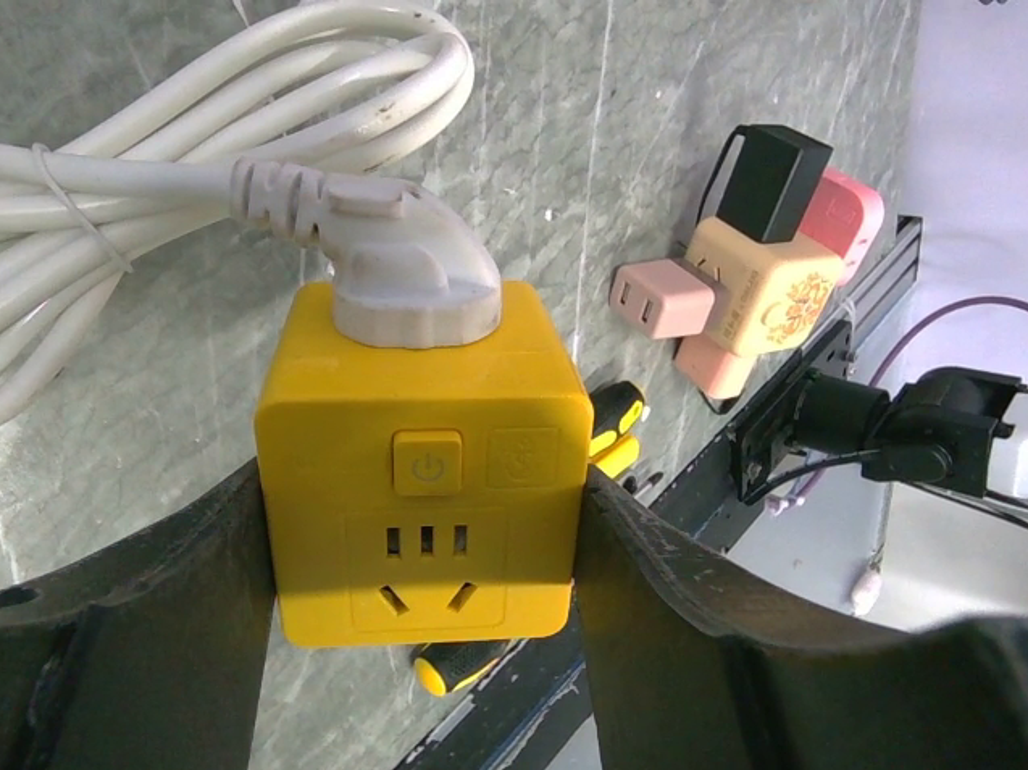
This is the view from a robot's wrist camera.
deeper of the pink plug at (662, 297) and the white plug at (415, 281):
the pink plug
